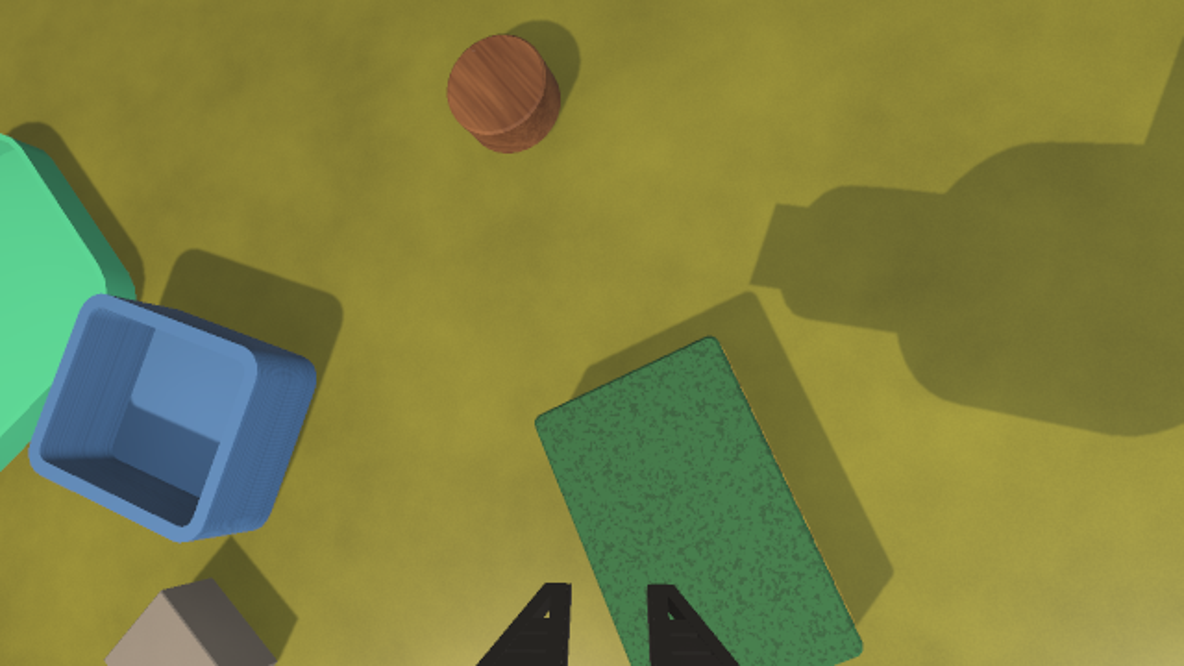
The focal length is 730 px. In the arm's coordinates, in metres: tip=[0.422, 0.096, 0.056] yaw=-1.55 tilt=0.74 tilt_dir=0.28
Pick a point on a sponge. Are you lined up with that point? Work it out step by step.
Sponge: pixel (694, 513)
Going straight down, the gripper lands at: (679, 530)
Gap right in the image ≈ 0.005 m
Gap up in the image ≈ 0.005 m
Image right, in the arm's axes = (cos(yaw), sin(yaw)) = (cos(-1.55), sin(-1.55)) = (0.021, -1.000)
Image up, in the arm's axes = (-sin(yaw), cos(yaw)) = (1.000, 0.021)
Move = gap right · image right + gap up · image up = 0.005 · (0.021, -1.000) + 0.005 · (1.000, 0.021) = (0.005, -0.005) m
Target = tip + move = (0.422, 0.096) + (0.005, -0.005) = (0.427, 0.091) m
Distance to move = √(0.005² + (-0.005)²) = 0.007 m
Lined up (within 0.02 m)? 0.007 < 0.02, so yes
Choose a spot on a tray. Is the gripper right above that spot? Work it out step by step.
Tray: pixel (171, 417)
Going straight down, the gripper lands at: (679, 530)
Gap right in the image ≈ -0.227 m
Gap up in the image ≈ 0.038 m
Image right, in the arm's axes = (cos(yaw), sin(yaw)) = (cos(-1.55), sin(-1.55)) = (0.021, -1.000)
Image up, in the arm's axes = (-sin(yaw), cos(yaw)) = (1.000, 0.021)
Move = gap right · image right + gap up · image up = -0.227 · (0.021, -1.000) + 0.038 · (1.000, 0.021) = (0.033, 0.228) m
Target = tip + move = (0.422, 0.096) + (0.033, 0.228) = (0.455, 0.324) m
Distance to move = √(0.033² + 0.228²) = 0.230 m
Lined up (within 0.02 m)? 0.230 ≥ 0.02, so no
